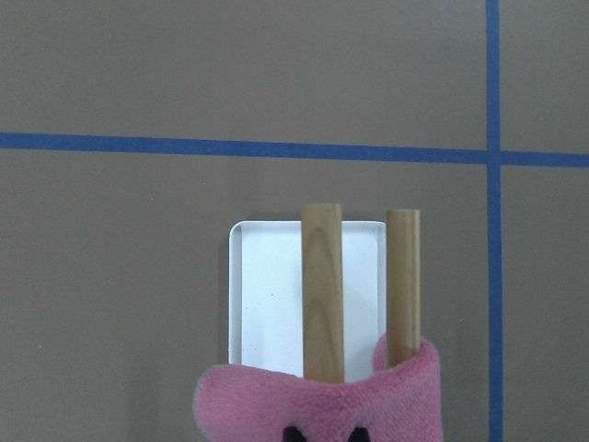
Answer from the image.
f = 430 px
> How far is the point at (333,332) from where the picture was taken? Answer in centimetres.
14.8 cm
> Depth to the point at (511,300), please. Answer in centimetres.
30.1 cm
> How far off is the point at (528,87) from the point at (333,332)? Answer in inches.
10.3 in
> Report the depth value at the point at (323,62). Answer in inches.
11.4 in
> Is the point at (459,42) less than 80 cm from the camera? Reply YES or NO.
YES
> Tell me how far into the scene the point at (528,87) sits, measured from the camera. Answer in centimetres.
30.8 cm
